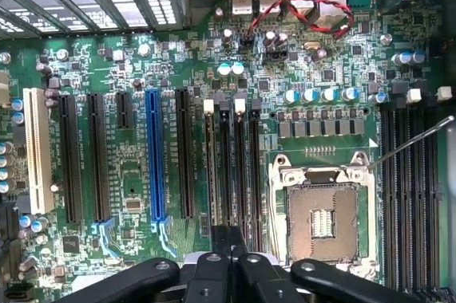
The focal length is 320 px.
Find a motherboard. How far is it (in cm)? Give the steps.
Position in the image: (144, 140)
Edge pixels: (0, 153), (411, 136)
Apparent size = √((411 - 0)² + (153 - 136)²) = 411 px
True size ≈ 29.0 cm
Depth = focal length · true size / apparent size = 320 · 29.0 / 411 = 22.6 cm
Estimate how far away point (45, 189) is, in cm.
21.5
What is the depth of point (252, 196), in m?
0.22
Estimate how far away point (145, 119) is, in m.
0.23
